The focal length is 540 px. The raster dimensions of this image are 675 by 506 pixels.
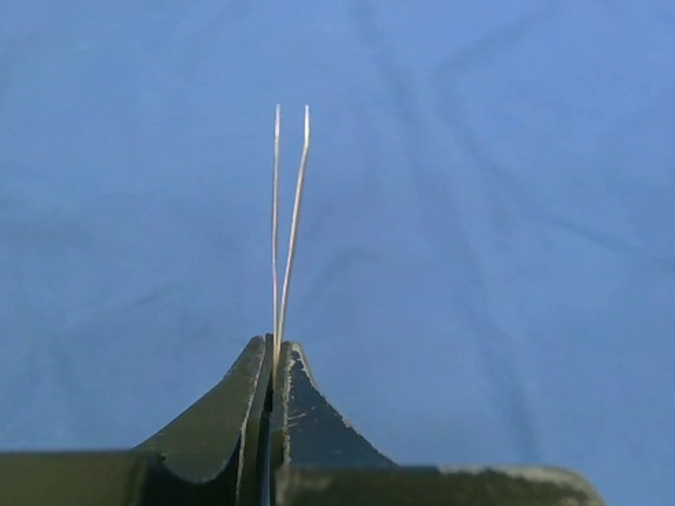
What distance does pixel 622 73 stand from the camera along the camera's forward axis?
1.099 ft

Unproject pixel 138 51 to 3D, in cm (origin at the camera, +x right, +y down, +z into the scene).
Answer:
(-10.4, -10.4, 27.4)

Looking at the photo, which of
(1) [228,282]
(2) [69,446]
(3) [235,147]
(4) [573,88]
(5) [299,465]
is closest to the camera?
(5) [299,465]

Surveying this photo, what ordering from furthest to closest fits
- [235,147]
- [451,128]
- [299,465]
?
1. [451,128]
2. [235,147]
3. [299,465]

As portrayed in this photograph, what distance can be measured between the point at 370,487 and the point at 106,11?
0.311 meters

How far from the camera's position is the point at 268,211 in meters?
0.254

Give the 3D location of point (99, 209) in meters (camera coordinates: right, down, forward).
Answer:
(-0.108, -0.020, 0.238)

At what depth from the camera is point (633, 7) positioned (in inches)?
14.16

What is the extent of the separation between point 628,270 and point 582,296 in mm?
33

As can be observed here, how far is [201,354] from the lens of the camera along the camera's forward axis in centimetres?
22.3

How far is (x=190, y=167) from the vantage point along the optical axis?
25.5 centimetres

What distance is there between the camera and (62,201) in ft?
0.773

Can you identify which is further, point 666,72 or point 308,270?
point 666,72

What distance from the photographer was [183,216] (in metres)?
0.245

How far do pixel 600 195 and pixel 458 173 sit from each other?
0.080 m

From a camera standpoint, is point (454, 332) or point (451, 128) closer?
point (454, 332)

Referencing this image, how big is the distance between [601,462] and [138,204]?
0.780 ft

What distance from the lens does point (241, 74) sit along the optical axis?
0.922 feet

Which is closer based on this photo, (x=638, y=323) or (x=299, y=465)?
(x=299, y=465)

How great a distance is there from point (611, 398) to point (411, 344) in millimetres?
97

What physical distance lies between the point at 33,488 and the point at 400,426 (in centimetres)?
21.0

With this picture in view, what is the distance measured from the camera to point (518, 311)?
0.260m

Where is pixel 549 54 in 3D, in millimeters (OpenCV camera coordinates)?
(126, -119, 330)
